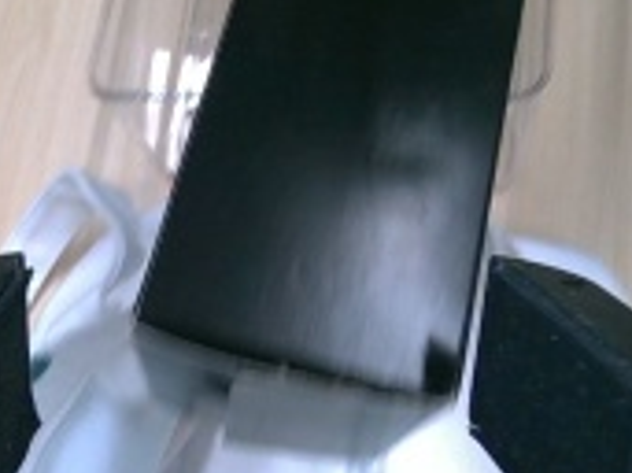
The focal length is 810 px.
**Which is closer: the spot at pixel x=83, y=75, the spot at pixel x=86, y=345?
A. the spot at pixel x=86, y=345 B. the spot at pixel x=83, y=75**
A

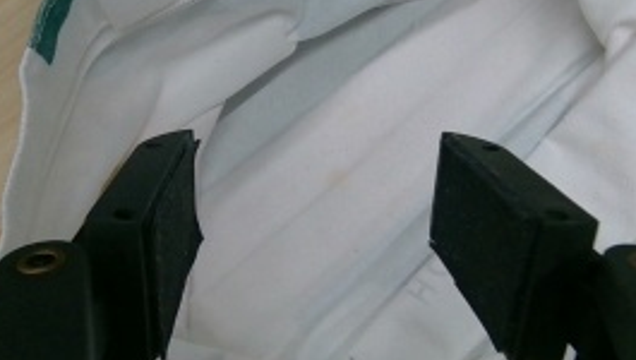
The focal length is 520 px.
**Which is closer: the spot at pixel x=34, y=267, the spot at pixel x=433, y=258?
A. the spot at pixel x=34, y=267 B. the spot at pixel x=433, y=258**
A

